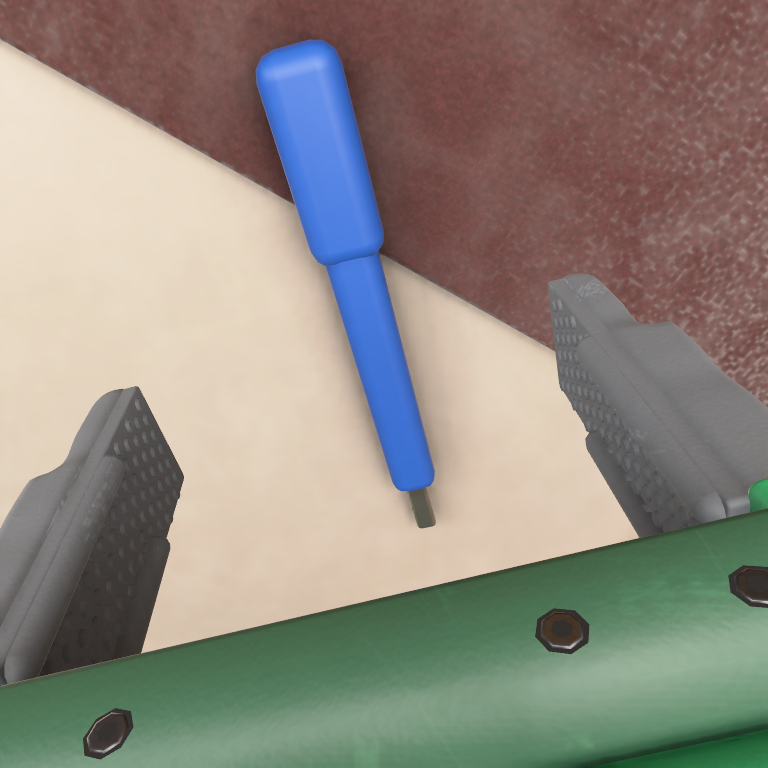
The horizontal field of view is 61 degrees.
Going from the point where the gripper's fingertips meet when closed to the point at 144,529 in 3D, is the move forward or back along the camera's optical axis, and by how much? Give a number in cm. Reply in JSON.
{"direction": "back", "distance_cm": 1.9}

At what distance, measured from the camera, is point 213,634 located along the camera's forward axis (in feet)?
1.608

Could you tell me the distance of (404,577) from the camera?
0.475 m

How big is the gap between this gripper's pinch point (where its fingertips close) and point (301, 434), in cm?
25.7

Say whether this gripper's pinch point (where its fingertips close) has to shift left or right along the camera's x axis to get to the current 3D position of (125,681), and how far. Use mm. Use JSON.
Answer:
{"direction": "left", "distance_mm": 19}

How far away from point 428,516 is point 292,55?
0.927ft

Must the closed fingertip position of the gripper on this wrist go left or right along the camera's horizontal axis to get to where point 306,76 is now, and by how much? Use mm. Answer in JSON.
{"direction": "left", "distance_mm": 25}

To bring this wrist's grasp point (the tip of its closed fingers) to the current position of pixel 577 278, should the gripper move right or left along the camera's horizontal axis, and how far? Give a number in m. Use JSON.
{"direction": "right", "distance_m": 0.048}

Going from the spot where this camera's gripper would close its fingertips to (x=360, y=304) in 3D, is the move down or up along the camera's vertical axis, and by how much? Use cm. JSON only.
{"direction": "up", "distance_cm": 4.1}

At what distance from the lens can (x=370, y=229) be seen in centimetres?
31.0

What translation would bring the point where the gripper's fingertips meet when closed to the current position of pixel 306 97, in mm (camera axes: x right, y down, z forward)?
(-26, -121, 121)

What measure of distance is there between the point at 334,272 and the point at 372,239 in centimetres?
2.6

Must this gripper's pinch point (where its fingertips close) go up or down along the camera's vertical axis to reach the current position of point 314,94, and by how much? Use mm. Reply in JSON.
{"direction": "up", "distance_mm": 122}

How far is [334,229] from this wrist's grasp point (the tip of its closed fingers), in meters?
0.171

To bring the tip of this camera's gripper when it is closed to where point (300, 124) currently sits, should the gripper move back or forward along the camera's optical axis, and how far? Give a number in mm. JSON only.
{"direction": "forward", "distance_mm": 127}

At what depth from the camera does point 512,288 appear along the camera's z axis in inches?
14.03

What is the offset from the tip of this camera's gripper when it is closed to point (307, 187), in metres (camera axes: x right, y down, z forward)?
(-0.028, -0.090, 0.143)

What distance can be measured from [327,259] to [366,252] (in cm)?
1.9

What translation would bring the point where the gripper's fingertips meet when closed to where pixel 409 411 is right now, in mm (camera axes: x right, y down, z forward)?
(22, 16, 220)

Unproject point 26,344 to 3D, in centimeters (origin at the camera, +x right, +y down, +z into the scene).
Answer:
(-19.8, -2.2, 36.0)
